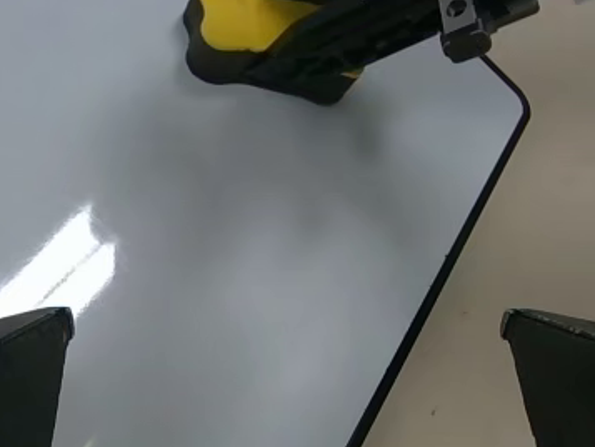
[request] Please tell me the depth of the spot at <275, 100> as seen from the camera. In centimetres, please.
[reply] 25.1 cm
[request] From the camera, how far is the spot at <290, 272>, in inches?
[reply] 8.8 in
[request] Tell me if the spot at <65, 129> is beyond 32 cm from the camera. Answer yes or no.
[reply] no
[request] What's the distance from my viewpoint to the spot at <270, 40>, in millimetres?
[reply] 241 mm
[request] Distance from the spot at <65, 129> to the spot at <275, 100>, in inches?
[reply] 3.3 in
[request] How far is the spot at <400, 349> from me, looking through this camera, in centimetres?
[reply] 23.4 cm
